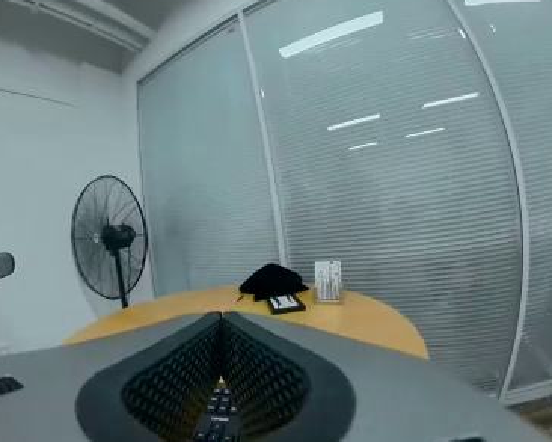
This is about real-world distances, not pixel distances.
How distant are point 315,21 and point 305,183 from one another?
2.884ft

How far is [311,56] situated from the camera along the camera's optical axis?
100.6 cm

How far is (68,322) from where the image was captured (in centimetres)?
105.5

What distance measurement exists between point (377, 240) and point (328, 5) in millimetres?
1227

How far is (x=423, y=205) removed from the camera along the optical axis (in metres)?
0.909

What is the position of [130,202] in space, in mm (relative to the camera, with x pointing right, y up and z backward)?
(-1011, 112, -1383)

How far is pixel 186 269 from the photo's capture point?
1.435 metres

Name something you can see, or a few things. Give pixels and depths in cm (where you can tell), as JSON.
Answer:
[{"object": "keyboard", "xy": [216, 408]}, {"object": "small card stand", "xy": [328, 279], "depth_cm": 80.2}]

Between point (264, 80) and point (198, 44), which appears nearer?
point (264, 80)

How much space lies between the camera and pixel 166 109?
140.7 centimetres

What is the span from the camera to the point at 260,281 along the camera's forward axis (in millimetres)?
962

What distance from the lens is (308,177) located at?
3.555 feet

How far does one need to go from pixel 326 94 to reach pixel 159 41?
1529mm

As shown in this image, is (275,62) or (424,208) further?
(275,62)

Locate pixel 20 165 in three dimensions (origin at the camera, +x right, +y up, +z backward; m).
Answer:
(-1.586, 0.316, -0.856)

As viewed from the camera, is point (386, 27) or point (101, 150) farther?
point (101, 150)

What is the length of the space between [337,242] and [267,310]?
46.9cm

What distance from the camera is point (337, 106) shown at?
996 millimetres
